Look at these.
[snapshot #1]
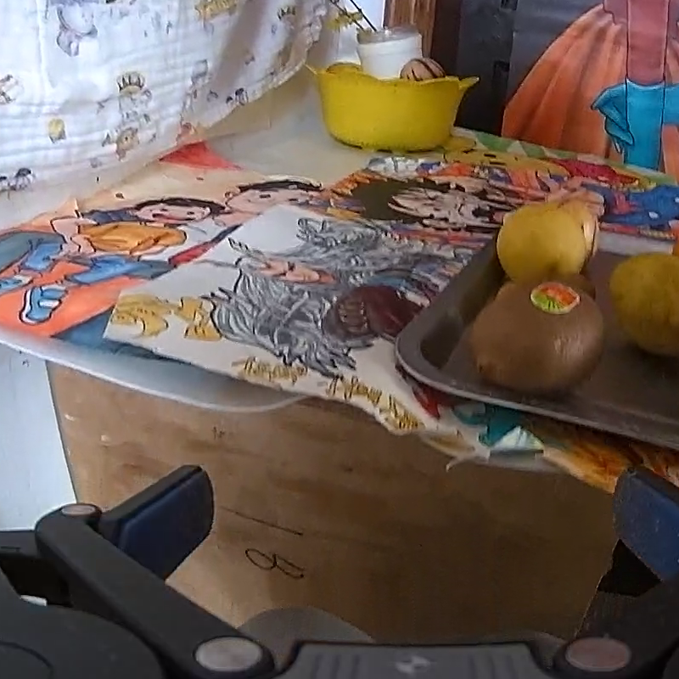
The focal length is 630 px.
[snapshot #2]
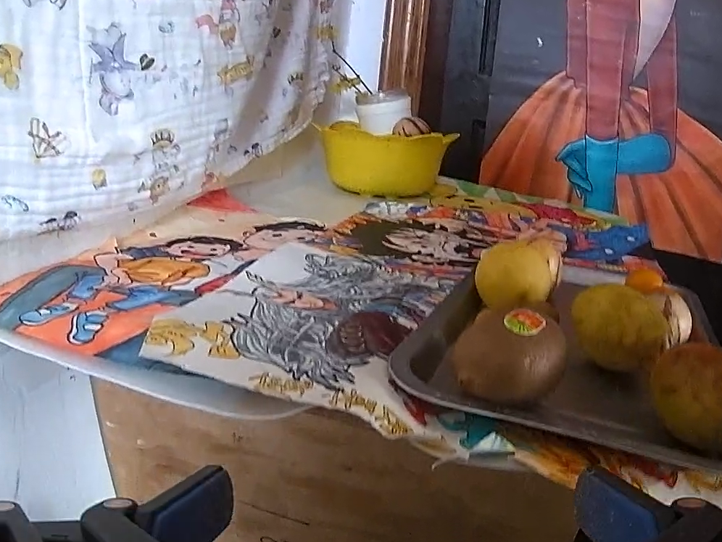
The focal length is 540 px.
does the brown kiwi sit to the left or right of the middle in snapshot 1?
right
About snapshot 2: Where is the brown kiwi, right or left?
right
